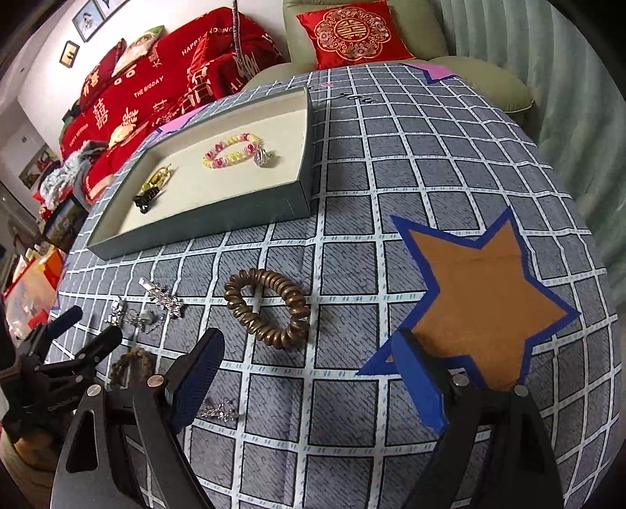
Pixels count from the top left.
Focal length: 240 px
Question: what depth is the spot at [289, 174] at
Answer in metres. Digits only.
Answer: 0.20

Question: Which is nearer in depth, the spot at [430, 138] or the spot at [242, 453]?
Answer: spot at [242, 453]

Question: Is the spot at [124, 302] in excess of 0.4 meters from the lens? True or false?
Answer: false

Question: How far away from the viewer does the spot at [368, 111] sit? Answer in metres. Digits only.
Answer: 0.24

Question: How much distance separates the camera from the spot at [256, 448]? Answer in metres. Digits only.
Answer: 0.11

Question: Where along the depth axis is the spot at [310, 405], counting from the camera? Answer in metres. Digits only.
Answer: 0.11

Question: What is the direct line distance between the spot at [289, 174] and the spot at [368, 111]? Answer in metres. Digits only.
Answer: 0.14

